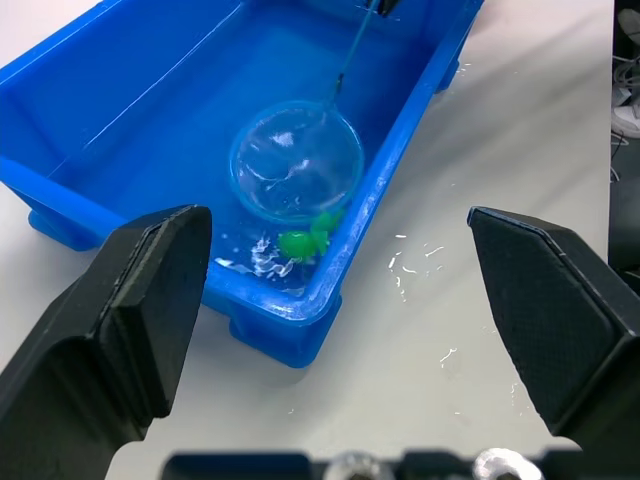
Input: What is the depth value of pixel (x=390, y=263)?
Output: 23.9 centimeters
Input: is there a green fish here
Write 1 for yes and 0 for no.
Output: 1
Input: What distance separates pixel (x=456, y=28) from the camera?
Output: 24.6 centimeters
